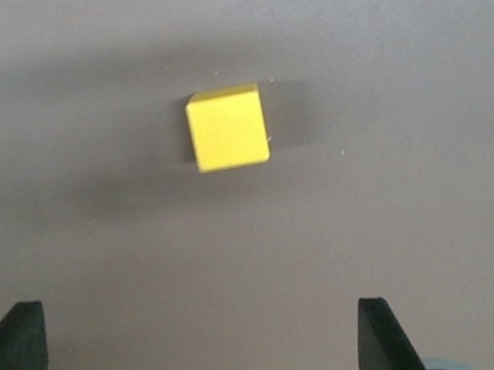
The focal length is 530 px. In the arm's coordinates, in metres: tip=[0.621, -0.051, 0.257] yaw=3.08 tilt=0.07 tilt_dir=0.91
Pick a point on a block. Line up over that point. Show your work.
Block: at (226, 117)
Where the gripper would land: (232, 145)
Gap right in the picture ≈ -0.003 m
Gap up in the picture ≈ 0.021 m
Picture right, in the arm's axes = (cos(yaw), sin(yaw)) = (cos(3.08), sin(3.08)) = (-0.998, 0.062)
Picture up, in the arm's axes = (-sin(yaw), cos(yaw)) = (-0.062, -0.998)
Move = gap right × picture right + gap up × picture up = -0.003 × (-0.998, 0.062) + 0.021 × (-0.062, -0.998) = (0.002, -0.021) m
Goal = tip + move = (0.621, -0.051) + (0.002, -0.021) = (0.623, -0.072) m
Length of the move = √(0.002² + (-0.021)²) = 0.021 m
Lined up before the move (within 0.02 m)? 0.021 ≥ 0.02, so no
